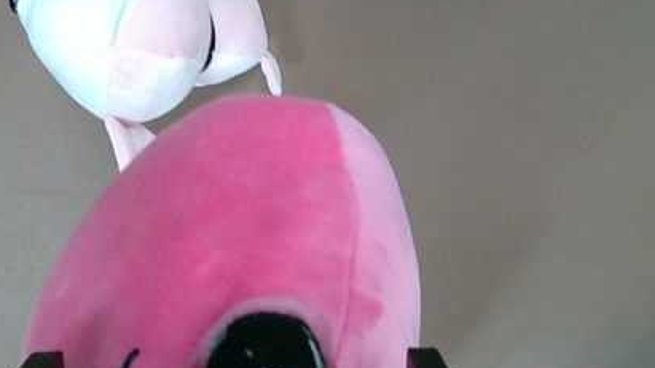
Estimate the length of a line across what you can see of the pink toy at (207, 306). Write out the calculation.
Physical size ≈ 10.7 cm
Edges: (37, 306), (418, 306)
Size in pixels = 418 − 37 = 381 px
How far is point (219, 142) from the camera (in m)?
0.18
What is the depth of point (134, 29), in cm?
32.9
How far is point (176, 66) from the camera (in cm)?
35.1
